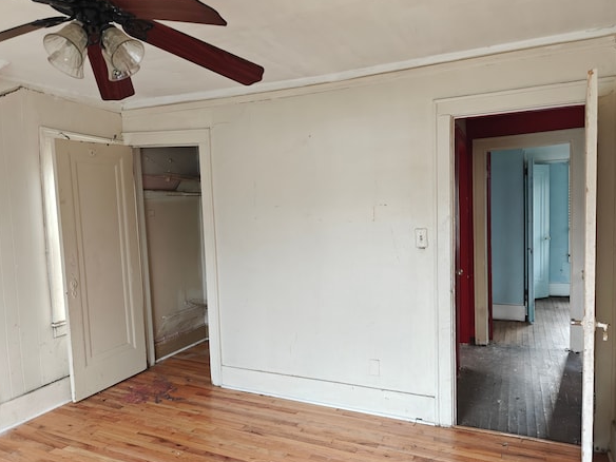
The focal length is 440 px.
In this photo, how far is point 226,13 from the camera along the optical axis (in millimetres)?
2073

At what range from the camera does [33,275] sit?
10.3 ft

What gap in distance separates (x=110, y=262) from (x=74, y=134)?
1052 millimetres

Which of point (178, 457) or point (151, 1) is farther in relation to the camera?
point (178, 457)

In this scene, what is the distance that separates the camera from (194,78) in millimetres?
3095

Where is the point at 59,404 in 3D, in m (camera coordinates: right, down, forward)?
(-1.89, 1.32, 3.27)

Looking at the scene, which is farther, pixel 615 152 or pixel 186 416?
pixel 186 416

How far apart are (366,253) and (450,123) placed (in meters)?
1.00

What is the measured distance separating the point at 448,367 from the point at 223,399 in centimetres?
171

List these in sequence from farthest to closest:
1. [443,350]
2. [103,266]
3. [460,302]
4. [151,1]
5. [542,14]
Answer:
[460,302] → [103,266] → [443,350] → [542,14] → [151,1]

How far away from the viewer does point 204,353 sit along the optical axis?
4.42 metres

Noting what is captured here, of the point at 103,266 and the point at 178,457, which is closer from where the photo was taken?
the point at 178,457

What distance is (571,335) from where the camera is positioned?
433cm

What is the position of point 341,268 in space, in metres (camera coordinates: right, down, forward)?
(0.24, 0.27, 3.13)

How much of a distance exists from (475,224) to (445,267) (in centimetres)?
193

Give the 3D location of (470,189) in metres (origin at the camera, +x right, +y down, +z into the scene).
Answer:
(1.65, -0.42, 4.49)

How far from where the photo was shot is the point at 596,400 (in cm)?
255

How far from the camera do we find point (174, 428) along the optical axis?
2909mm

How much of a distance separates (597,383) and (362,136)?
80.6 inches

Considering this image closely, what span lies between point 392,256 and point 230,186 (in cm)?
138

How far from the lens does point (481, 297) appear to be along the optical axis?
456 centimetres

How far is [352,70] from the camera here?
2974mm

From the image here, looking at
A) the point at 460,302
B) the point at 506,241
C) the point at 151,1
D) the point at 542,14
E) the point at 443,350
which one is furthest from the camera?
the point at 506,241
